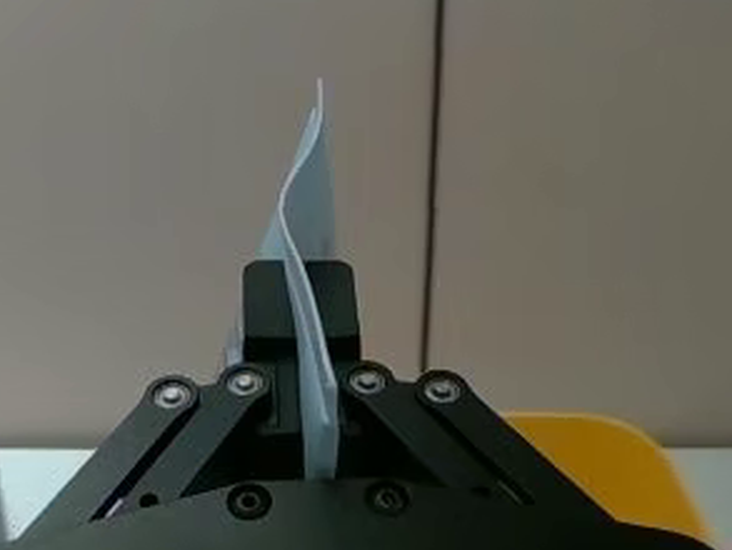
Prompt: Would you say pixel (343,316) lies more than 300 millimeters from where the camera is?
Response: no

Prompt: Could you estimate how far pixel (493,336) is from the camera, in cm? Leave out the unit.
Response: 57.7

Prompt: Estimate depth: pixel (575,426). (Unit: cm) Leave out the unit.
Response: 45.1

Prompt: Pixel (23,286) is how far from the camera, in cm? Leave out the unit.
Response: 52.7

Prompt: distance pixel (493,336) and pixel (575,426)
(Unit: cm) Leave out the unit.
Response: 13.1

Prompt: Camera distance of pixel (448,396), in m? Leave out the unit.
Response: 0.152

